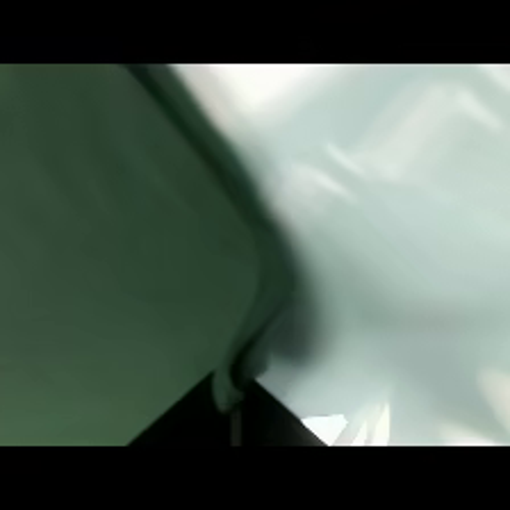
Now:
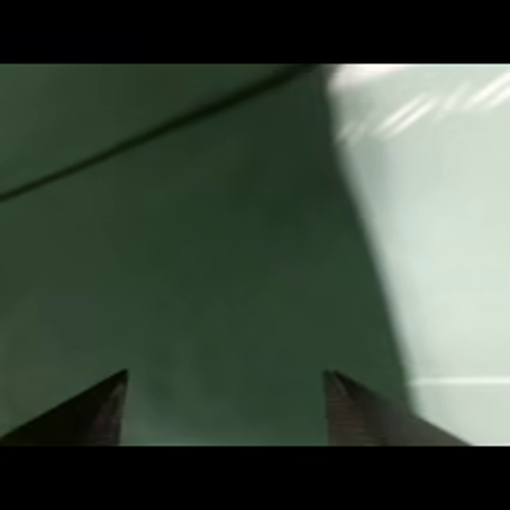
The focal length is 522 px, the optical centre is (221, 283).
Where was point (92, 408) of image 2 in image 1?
on the gripper
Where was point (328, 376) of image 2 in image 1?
on the gripper
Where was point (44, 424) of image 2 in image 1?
on the gripper
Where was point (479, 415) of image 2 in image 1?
out of view
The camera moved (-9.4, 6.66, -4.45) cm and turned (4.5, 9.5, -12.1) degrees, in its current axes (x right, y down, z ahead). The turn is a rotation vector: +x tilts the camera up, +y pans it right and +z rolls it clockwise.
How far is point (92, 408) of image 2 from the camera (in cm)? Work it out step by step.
Match in image 1: it moves with the camera, so can't triangulate
Depth ≈ 15.7 cm
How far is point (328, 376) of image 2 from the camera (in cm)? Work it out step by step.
Match in image 1: it moves with the camera, so can't triangulate
Depth ≈ 19.1 cm
